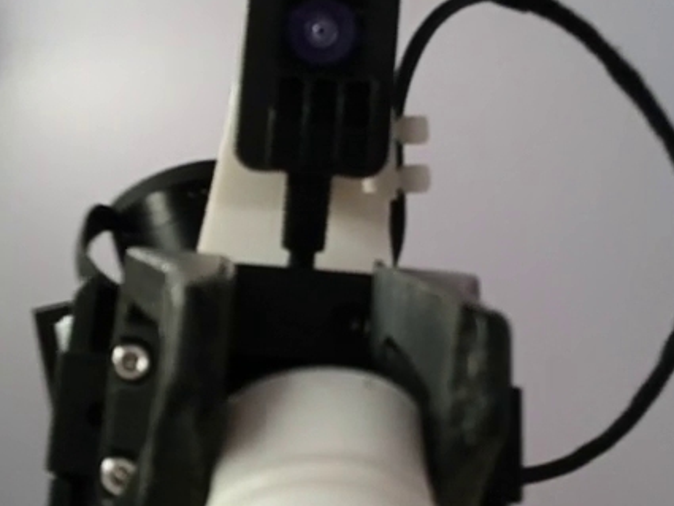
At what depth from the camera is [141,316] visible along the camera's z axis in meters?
0.146

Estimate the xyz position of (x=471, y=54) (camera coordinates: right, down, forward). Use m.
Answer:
(0.137, -0.201, 0.804)

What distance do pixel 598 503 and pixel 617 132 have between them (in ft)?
1.241

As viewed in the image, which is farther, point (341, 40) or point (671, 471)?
point (671, 471)

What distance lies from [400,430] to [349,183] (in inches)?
4.12

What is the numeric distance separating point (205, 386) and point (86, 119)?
779 millimetres

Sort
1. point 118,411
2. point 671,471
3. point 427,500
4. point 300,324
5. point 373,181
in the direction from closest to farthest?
point 427,500
point 118,411
point 300,324
point 373,181
point 671,471

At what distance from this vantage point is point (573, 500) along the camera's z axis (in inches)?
30.89

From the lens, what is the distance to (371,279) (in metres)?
0.170

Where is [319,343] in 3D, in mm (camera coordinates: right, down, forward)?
(-4, 18, 165)

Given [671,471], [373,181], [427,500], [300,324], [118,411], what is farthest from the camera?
[671,471]

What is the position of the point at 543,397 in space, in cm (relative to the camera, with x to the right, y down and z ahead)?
(20.5, 14.3, 78.6)

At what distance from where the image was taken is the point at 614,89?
804 millimetres

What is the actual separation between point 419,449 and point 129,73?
77.7cm

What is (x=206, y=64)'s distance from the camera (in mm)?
817

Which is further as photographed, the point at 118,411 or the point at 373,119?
the point at 373,119

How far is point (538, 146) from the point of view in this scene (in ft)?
2.619

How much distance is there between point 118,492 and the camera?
0.136 m

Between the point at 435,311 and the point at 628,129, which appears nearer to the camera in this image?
the point at 435,311

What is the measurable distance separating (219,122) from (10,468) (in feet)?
1.383

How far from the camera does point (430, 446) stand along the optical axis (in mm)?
106

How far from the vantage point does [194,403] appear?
0.298 ft
